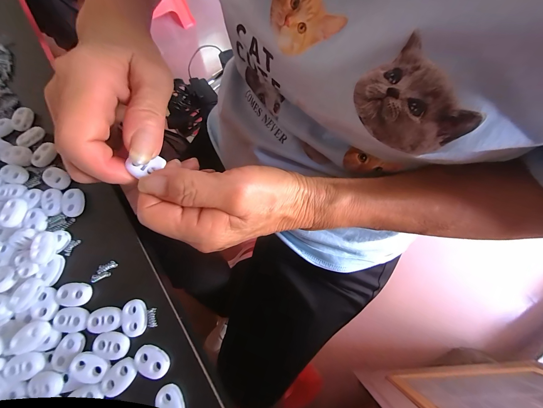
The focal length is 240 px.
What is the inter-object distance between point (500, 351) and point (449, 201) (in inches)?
40.67

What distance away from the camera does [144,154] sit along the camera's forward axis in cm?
14.8

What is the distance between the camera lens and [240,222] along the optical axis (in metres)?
0.147

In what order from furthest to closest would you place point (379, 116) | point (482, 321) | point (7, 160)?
point (482, 321)
point (7, 160)
point (379, 116)

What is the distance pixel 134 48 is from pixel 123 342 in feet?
0.616

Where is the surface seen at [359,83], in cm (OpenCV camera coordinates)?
(4.8, -6.6, 13.4)

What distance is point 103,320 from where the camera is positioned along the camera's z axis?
0.162m

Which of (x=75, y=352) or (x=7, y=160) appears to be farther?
(x=7, y=160)

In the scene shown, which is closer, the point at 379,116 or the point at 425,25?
the point at 425,25

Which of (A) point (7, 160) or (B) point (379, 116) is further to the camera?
(A) point (7, 160)

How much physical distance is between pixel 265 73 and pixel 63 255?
0.680ft

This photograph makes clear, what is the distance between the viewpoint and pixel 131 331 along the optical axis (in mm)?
160

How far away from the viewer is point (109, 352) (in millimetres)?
157

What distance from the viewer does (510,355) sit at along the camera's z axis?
30.95 inches

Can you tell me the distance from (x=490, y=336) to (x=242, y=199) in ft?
3.963

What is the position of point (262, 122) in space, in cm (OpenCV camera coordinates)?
(-0.9, -8.2, 24.4)

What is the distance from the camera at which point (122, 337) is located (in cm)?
16.0

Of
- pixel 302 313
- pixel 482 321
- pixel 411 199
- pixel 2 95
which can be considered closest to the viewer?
pixel 411 199

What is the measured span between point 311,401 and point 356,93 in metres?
0.904

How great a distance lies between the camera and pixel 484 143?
0.124 meters

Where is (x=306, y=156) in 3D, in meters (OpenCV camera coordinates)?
(0.032, -0.043, 0.224)

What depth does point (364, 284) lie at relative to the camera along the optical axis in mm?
344

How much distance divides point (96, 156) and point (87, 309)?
10.8cm
